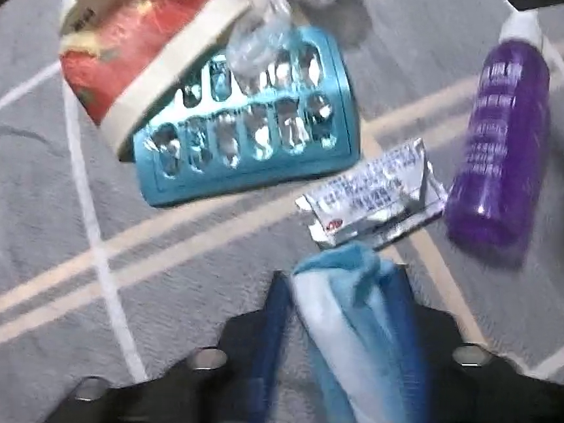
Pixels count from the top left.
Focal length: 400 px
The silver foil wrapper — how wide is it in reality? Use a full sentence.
In reality, the silver foil wrapper is 1.3 in wide.
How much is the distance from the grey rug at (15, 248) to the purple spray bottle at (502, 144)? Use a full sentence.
The 3D distance between the grey rug and the purple spray bottle comes to 9.1 in.
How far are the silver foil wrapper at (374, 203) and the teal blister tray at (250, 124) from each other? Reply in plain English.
Straight-line distance, the silver foil wrapper to the teal blister tray: 2.4 in.
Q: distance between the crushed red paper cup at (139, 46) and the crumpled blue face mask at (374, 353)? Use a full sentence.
The estimated distance from the crumpled blue face mask to the crushed red paper cup is 6.4 in.
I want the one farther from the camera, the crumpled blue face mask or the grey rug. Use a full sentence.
When the crumpled blue face mask and the grey rug are compared by camera distance, the farther is the grey rug.
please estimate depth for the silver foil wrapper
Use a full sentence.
The distance from the camera to the silver foil wrapper is 6.1 in.
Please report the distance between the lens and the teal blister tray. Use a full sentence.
By my estimate, the teal blister tray is 6.4 in from the camera.
